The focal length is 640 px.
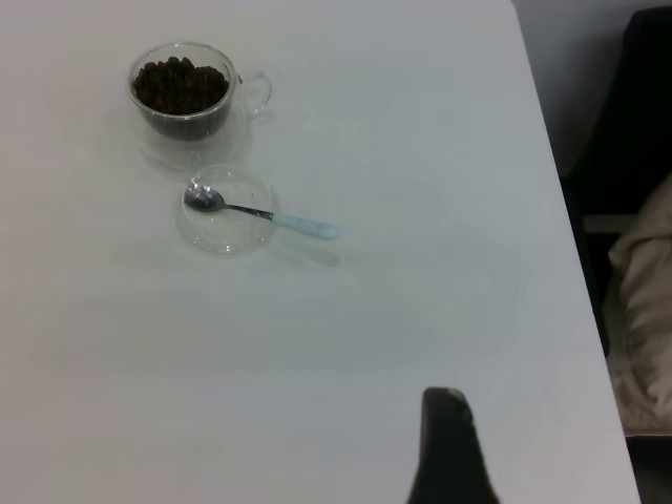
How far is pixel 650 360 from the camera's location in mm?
786

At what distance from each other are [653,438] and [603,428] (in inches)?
17.93

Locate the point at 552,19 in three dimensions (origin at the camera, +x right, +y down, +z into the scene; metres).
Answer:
(0.299, -0.323, 0.870)

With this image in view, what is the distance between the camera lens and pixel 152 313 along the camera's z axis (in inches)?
19.62

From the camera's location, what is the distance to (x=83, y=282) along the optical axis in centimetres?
50.7

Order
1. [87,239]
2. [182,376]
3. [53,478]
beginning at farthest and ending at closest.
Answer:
[87,239] > [182,376] > [53,478]

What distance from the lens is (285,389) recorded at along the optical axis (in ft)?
1.558

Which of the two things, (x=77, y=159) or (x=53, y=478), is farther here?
(x=77, y=159)

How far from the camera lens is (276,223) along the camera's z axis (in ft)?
1.792

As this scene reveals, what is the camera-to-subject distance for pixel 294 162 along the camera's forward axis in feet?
1.912

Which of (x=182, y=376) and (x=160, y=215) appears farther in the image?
(x=160, y=215)

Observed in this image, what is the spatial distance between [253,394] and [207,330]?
0.208 feet

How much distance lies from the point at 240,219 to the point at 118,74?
8.18 inches

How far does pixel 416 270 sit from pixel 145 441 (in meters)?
0.248

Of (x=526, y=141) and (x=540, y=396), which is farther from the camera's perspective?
(x=526, y=141)

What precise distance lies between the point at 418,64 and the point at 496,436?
0.379 meters

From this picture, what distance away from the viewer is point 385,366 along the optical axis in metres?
0.489

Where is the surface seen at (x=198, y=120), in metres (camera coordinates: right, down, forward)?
(-0.106, -0.111, 0.514)

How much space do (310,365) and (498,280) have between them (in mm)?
174

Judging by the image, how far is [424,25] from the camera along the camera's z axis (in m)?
0.685

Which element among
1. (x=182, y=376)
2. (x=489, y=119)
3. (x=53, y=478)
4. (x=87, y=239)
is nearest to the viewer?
(x=53, y=478)

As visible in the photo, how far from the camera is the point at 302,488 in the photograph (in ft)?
1.446

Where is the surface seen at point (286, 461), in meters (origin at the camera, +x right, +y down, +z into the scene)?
(-0.031, 0.142, 0.449)
